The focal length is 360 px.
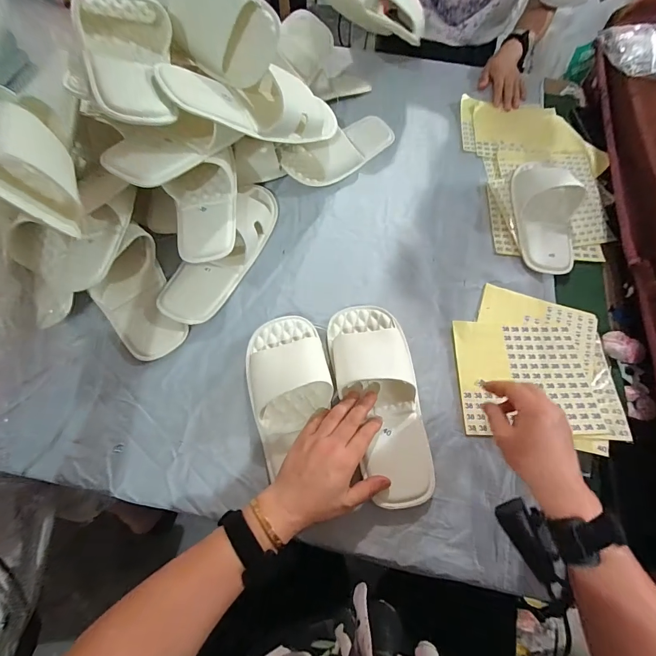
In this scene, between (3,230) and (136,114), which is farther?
(3,230)

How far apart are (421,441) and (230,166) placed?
0.459 meters

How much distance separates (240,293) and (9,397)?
32.3 centimetres

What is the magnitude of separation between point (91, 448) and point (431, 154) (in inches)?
28.38

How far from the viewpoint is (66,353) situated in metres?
0.494

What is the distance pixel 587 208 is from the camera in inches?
24.19

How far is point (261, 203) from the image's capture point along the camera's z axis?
1.944 ft

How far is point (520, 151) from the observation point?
0.672 metres

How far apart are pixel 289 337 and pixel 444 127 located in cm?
54.4

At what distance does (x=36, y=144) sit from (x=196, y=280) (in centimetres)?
23.2

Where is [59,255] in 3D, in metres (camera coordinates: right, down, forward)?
(-0.386, -0.105, 0.516)

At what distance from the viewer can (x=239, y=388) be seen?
480 mm

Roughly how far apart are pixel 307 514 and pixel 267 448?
0.101 metres

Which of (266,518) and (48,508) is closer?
(266,518)

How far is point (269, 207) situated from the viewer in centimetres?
59.8

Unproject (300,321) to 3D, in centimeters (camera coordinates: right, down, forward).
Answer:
(-3.9, -0.8, 50.3)

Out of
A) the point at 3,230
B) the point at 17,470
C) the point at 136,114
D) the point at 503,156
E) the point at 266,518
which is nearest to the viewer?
the point at 266,518

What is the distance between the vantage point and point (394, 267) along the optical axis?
0.567 meters

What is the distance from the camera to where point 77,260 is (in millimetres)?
508

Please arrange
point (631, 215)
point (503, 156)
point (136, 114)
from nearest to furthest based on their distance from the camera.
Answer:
point (136, 114) < point (631, 215) < point (503, 156)

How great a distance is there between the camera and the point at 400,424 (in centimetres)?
45.0

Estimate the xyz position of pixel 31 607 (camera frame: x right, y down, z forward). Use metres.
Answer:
(-0.455, 0.428, 0.549)
